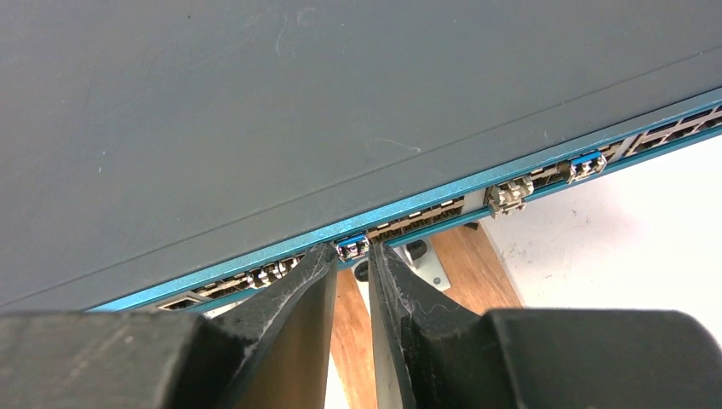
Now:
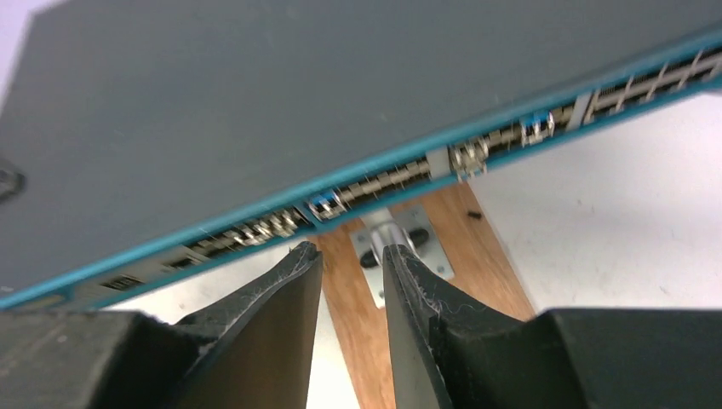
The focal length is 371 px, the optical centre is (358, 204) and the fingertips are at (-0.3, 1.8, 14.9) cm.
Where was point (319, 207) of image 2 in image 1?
[343, 249]
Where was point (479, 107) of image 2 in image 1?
[528, 145]
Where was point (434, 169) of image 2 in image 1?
[467, 204]
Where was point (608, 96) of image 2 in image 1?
[657, 132]
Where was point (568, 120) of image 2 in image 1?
[613, 154]
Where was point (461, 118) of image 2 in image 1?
[509, 158]
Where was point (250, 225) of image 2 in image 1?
[264, 267]
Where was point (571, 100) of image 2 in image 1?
[625, 138]
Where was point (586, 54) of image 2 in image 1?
[640, 89]
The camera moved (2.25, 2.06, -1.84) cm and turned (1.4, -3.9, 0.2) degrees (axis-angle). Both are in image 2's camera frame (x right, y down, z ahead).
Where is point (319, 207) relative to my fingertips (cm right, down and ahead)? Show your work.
Match in image 1: (343, 249)
Lens distortion: small
Corrected for the turn = (343, 249) rotated by (-1.4, 3.9, -0.2) degrees = (368, 258)
Shift in y = 258 - 207 = 51 px
Pixels from centre = 258 - 204 = 54 px
Depth = (focal length * move down - pixels from centre * move ahead) / shift = (371 * 2.06 - 54 * (-1.84)) / 51 = (764.26 - (-99.36)) / 51 = 863.62 / 51 = 16.9 cm
Right of the camera = (x - centre x) * depth / focal length = (319 - 358) * 16.9 / 371 = -1.8 cm
Down from the camera = (y - centre y) * depth / focal length = (207 - 204) * 16.9 / 371 = 0.1 cm
From the fingertips = (right, down, depth) - fingertips = (-1.8, 0.1, 16.9) - (-0.3, 1.8, 14.9) = (-1.5, -1.7, 2.0) cm
Would the fingertips close on that exact spot? no
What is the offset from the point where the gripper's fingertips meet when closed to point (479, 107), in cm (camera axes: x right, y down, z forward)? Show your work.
Match in image 1: (528, 145)
Lens distortion: small
Corrected for the turn = (528, 145) rotated by (-1.4, 3.9, -0.2) degrees = (559, 152)
Shift in x = 559 - 479 = 80 px
Pixels from centre = 559 - 358 = 201 px
Depth = (focal length * move right - pixels from centre * move ahead) / shift = (371 * 2.25 - 201 * (-1.84)) / 80 = (834.75 - (-369.84)) / 80 = 1204.59 / 80 = 15.1 cm
Right of the camera = (x - centre x) * depth / focal length = (479 - 358) * 15.1 / 371 = 4.9 cm
Down from the camera = (y - centre y) * depth / focal length = (107 - 204) * 15.1 / 371 = -3.9 cm
From the fingertips = (right, down, depth) - fingertips = (4.9, -3.9, 15.1) - (-0.3, 1.8, 14.9) = (5.2, -5.7, 0.2) cm
Would the fingertips close on that exact spot? no
